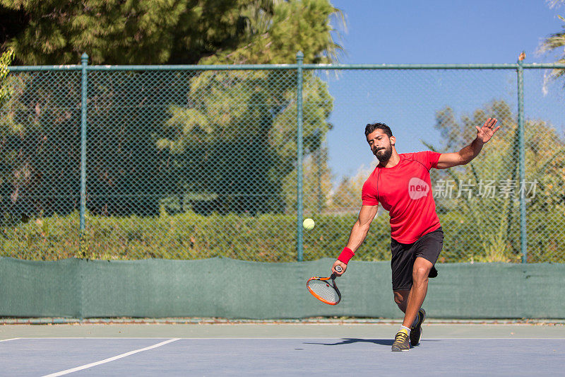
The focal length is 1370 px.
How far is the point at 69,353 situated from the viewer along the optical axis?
12312mm

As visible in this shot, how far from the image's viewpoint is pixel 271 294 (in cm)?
1739

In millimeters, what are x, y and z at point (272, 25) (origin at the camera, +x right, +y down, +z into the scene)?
(-233, -3708, 31234)

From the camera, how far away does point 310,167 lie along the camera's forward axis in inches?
707

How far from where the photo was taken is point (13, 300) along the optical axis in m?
17.8

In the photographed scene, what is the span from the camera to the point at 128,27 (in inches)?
968

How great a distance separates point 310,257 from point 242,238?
94 cm

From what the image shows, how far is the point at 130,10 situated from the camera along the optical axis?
2425 cm

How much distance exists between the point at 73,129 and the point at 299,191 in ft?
11.7

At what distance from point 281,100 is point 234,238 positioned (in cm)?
220

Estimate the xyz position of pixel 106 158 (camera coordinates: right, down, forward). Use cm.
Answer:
(-240, -42, 1880)

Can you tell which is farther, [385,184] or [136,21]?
[136,21]

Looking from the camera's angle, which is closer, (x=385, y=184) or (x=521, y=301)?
(x=385, y=184)

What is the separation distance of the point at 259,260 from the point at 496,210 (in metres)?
3.18

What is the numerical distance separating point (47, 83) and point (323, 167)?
4207mm

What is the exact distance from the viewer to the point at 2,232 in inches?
731

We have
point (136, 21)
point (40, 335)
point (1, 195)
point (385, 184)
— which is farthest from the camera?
point (136, 21)

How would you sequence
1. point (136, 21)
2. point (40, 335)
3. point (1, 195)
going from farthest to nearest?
point (136, 21) > point (1, 195) > point (40, 335)

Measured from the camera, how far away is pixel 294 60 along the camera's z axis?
1190 inches

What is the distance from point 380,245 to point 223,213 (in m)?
2.15

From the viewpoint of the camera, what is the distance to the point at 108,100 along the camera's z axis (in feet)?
62.5

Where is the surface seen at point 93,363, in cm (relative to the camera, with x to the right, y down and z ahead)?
(-150, 139, 1095)

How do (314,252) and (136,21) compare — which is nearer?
(314,252)
